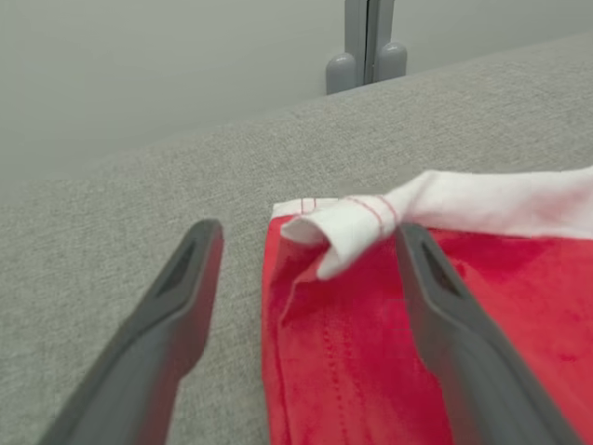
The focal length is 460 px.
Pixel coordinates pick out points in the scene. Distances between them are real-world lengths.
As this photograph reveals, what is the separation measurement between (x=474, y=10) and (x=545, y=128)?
403 millimetres

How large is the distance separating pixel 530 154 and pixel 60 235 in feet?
0.667

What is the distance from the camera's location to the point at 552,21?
576mm

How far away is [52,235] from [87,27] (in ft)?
1.064

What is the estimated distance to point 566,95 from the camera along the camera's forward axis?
0.228 metres

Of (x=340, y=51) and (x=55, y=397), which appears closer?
(x=55, y=397)

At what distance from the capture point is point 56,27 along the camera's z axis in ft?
1.395

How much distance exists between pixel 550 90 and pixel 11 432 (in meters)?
0.272

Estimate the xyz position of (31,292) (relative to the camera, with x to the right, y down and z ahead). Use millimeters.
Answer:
(-95, 25, 169)

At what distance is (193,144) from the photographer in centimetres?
23.1

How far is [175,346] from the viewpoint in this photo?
0.082 meters

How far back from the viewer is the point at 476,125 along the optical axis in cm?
21.6

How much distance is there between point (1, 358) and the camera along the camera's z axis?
0.490ft

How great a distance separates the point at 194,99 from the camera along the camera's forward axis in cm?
51.3

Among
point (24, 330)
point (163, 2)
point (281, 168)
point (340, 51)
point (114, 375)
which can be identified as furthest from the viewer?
point (340, 51)

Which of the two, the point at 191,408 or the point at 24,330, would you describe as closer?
the point at 191,408

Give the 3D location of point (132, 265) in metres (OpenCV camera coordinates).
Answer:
(-0.060, 0.016, 0.172)

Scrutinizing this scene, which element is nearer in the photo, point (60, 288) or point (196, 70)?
point (60, 288)

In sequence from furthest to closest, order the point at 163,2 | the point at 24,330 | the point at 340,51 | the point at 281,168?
1. the point at 340,51
2. the point at 163,2
3. the point at 281,168
4. the point at 24,330

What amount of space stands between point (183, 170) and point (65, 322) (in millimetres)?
85

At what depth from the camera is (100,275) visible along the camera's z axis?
171mm

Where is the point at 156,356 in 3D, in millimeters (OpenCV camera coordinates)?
(-23, 22, 77)

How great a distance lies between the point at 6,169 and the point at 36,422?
46.0 centimetres
